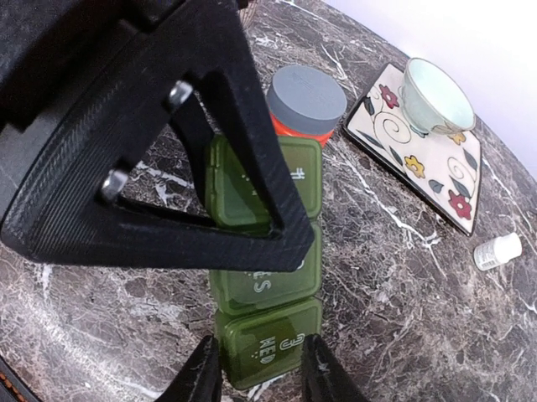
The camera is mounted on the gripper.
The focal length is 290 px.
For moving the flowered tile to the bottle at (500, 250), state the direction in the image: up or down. Down.
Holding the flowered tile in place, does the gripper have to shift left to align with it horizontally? Nope.
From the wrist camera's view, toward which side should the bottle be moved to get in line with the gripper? Left.
